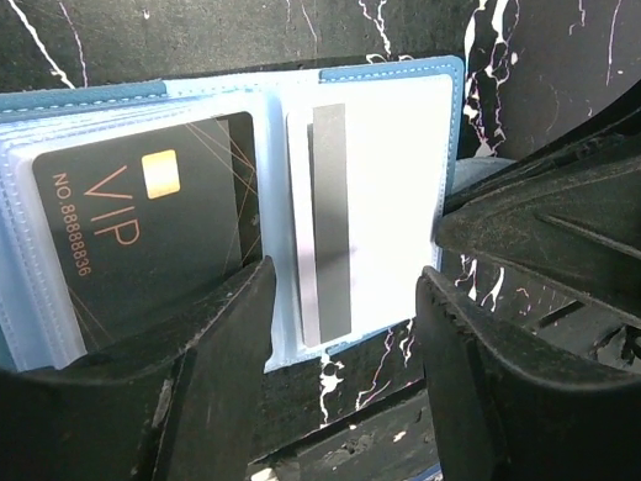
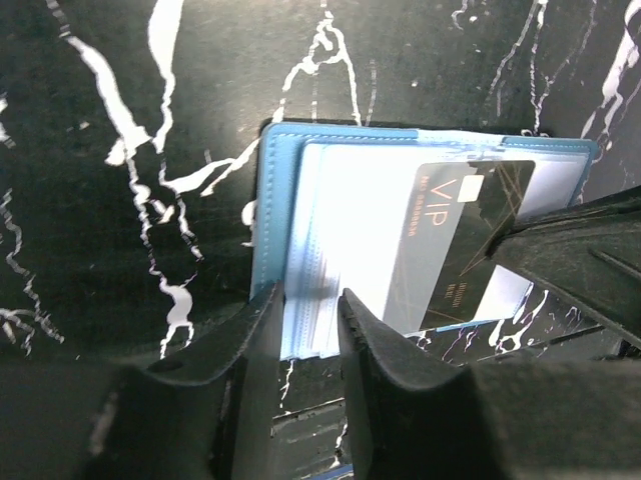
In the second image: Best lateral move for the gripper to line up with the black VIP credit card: right.
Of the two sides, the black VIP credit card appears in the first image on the left.
